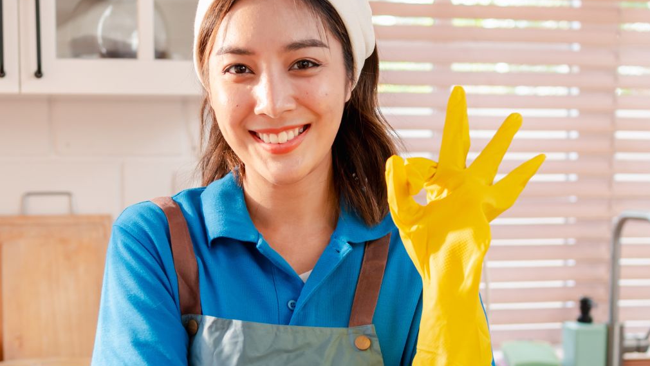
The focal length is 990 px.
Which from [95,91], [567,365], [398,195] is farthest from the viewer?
[567,365]

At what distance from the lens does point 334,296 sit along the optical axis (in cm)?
129

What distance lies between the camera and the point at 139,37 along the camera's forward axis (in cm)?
199

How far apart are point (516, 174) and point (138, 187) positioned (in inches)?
50.1

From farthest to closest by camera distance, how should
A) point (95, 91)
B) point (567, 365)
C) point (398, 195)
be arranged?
1. point (567, 365)
2. point (95, 91)
3. point (398, 195)

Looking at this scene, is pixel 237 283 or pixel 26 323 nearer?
pixel 237 283

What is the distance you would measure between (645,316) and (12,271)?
164cm

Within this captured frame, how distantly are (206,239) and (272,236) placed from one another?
9cm

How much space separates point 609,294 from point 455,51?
0.74 m

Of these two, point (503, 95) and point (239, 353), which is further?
point (503, 95)

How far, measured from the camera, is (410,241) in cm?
120

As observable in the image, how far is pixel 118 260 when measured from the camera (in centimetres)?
123

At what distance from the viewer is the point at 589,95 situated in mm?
2614

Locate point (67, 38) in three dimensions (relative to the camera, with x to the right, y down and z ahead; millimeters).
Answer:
(-511, -285, 1958)

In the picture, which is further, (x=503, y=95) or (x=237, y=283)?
(x=503, y=95)

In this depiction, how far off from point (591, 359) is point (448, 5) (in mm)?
947

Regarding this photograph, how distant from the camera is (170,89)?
78.7 inches

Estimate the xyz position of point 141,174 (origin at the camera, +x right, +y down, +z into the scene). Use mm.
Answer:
(-428, -20, 2285)

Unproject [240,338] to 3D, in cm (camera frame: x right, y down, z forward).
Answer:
(-11, 20, 123)

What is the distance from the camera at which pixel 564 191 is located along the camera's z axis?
8.48 ft

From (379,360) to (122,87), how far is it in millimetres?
961

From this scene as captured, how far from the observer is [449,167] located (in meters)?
1.21

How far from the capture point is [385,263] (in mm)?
1304
